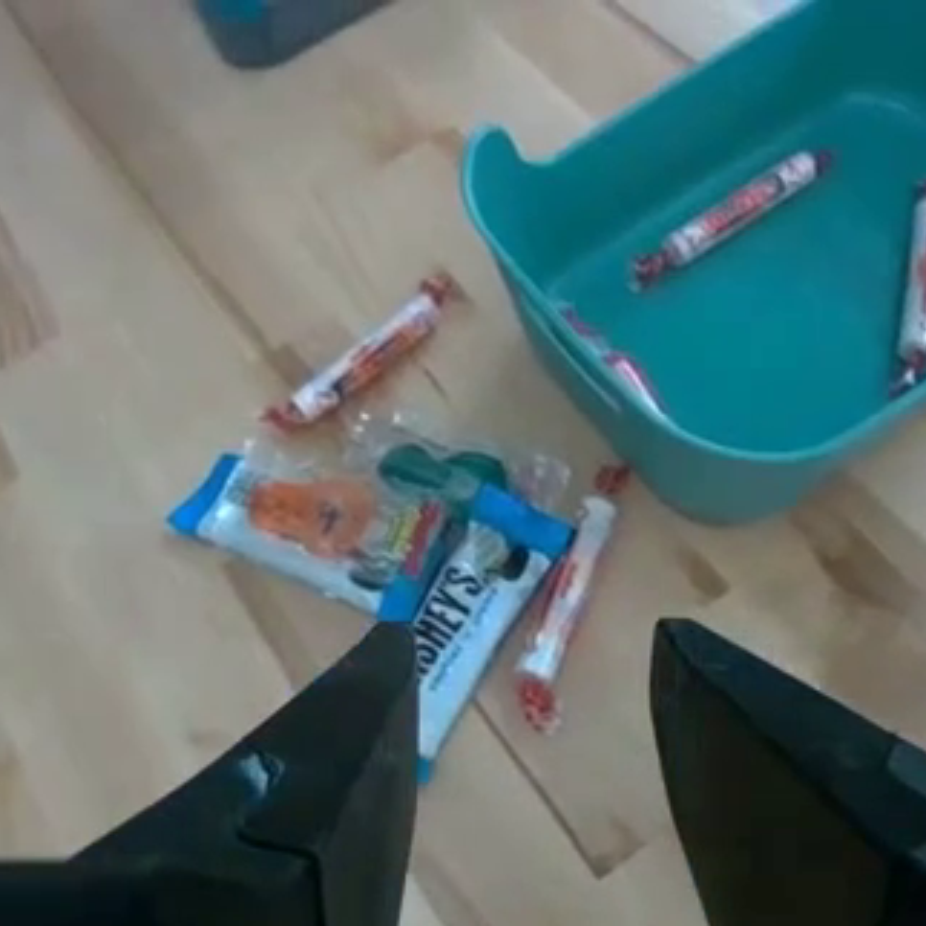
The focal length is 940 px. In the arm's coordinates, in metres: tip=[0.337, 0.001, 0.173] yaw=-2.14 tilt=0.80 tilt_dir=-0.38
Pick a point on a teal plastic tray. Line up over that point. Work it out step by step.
Teal plastic tray: at (881, 81)
Going straight down, the gripper lands at: (628, 825)
Gap right in the picture ~ 0.112 m
Gap up in the picture ~ 0.261 m
Picture right, in the arm's axes = (cos(yaw), sin(yaw)) = (cos(-2.14), sin(-2.14)) = (-0.539, -0.842)
Picture up, in the arm's axes = (-sin(yaw), cos(yaw)) = (0.842, -0.539)
Move = gap right * picture right + gap up * picture up = 0.112 * (-0.539, -0.842) + 0.261 * (0.842, -0.539) = (0.159, -0.235) m
Goal = tip + move = (0.337, 0.001) + (0.159, -0.235) = (0.496, -0.234) m
Distance to move = sqrt(0.159**2 + (-0.235)**2) = 0.284 m
Already lined up (within 0.02 m)? 0.284 >= 0.02, so no
